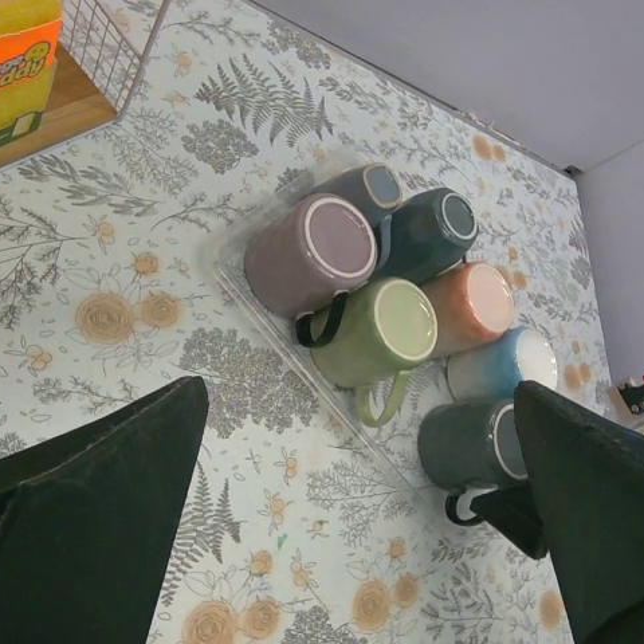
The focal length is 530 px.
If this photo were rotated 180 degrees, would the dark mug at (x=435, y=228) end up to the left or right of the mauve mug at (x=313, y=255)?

left

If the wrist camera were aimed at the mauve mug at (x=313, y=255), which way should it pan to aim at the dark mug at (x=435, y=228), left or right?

right

